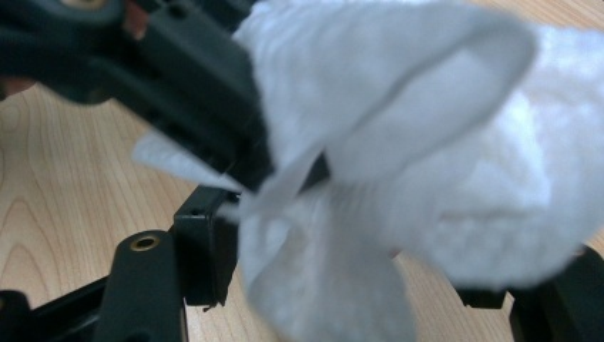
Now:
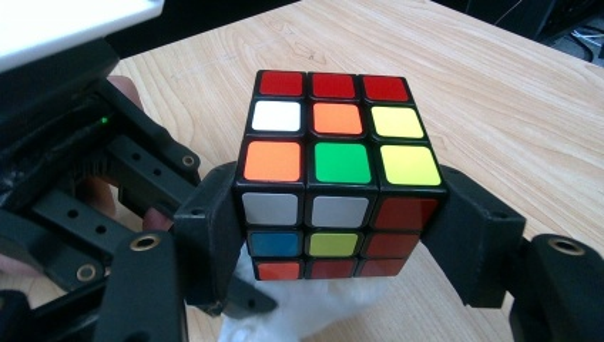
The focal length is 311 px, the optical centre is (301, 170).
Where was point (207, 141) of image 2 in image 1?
hidden
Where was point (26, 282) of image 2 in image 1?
[2, 210]
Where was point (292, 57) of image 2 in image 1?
out of view
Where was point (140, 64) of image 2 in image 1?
out of view
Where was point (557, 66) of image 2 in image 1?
out of view
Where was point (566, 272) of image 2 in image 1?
on the gripper
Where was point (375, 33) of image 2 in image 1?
out of view
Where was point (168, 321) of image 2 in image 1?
on the gripper
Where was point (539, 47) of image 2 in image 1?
out of view
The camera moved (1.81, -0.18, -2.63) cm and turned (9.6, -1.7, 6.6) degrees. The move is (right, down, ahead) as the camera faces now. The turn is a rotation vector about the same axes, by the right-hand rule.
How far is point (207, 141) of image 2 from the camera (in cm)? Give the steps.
In image 1: hidden, so can't triangulate
Depth by eye ≈ 26.0 cm
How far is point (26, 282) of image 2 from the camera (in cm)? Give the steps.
In image 1: (2, 210)
Lens distortion: small
Without the rotation = (2, 210) rotated by (-9.6, 1.7, -6.6) degrees = (16, 297)
Parallax in y = 297 − 282 = 15 px
Pixels from centre = 297 − 170 = 127 px
Depth = (focal length × move down − pixels from centre × move ahead) ÷ parallax = (311 × (-0.18) − 127 × (-2.63)) ÷ 15 = (-55.98 − (-334.01)) ÷ 15 = 278.03 ÷ 15 = 18.5 cm
